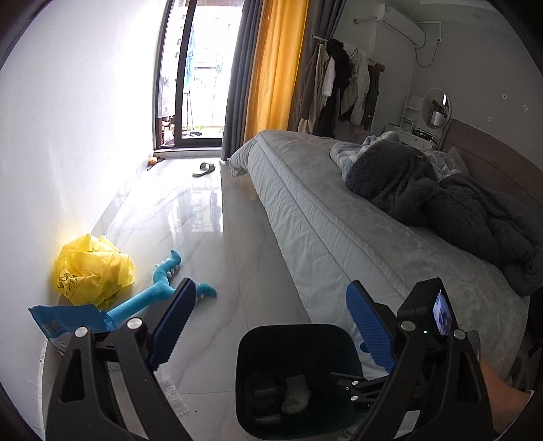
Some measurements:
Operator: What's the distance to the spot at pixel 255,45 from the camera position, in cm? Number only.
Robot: 126.8
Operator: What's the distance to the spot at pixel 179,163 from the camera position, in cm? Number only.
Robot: 173.1
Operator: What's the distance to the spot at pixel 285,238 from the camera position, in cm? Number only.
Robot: 61.9
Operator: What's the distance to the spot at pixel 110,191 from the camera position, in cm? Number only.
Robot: 93.9
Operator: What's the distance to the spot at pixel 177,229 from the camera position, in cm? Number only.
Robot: 98.2
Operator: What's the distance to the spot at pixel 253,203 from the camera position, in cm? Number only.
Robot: 128.8
